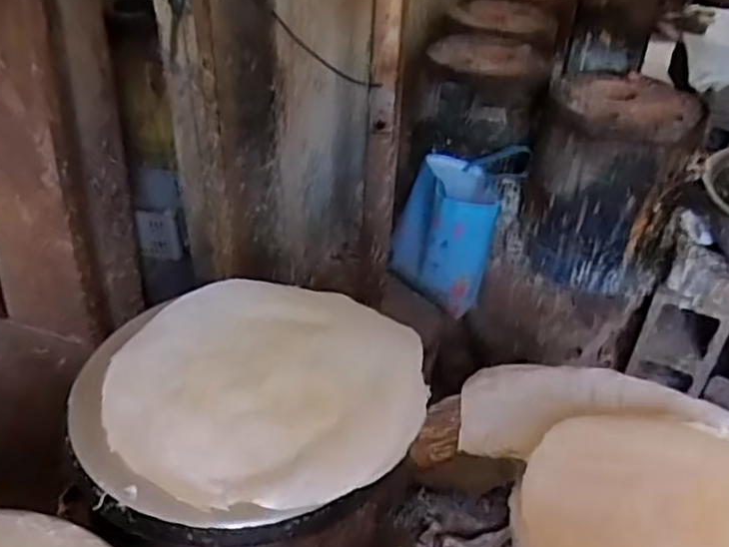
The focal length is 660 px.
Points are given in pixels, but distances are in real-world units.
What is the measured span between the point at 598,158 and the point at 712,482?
0.978 meters

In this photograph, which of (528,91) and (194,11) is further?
(528,91)

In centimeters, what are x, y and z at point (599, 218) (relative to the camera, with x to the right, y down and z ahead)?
(60.1, -14.1, 171.5)

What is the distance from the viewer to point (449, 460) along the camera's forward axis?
98.2 cm

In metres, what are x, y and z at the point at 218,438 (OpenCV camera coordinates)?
(-0.156, 0.176, 0.701)

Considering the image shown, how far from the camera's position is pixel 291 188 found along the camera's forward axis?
69.48 inches

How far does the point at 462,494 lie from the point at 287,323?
0.311 m

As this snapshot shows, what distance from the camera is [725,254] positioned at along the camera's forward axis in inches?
71.67

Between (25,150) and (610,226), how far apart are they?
1.556m

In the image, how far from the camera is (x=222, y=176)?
1.620m

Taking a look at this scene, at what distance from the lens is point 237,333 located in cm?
83.5

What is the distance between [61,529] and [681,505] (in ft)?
2.425

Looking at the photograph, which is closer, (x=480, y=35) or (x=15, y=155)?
(x=15, y=155)

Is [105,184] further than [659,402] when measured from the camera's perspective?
Yes

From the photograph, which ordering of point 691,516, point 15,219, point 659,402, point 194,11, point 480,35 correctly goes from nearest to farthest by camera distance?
1. point 691,516
2. point 659,402
3. point 194,11
4. point 15,219
5. point 480,35

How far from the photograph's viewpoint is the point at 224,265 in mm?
1616

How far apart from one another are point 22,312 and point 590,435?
6.070 feet

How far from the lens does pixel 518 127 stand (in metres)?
1.865

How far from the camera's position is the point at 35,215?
1.843 meters

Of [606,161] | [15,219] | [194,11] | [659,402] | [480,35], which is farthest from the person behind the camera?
[480,35]

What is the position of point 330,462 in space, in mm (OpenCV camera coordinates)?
(-36, 197, 686)

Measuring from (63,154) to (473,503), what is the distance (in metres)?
1.405

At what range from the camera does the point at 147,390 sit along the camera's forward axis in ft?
2.440
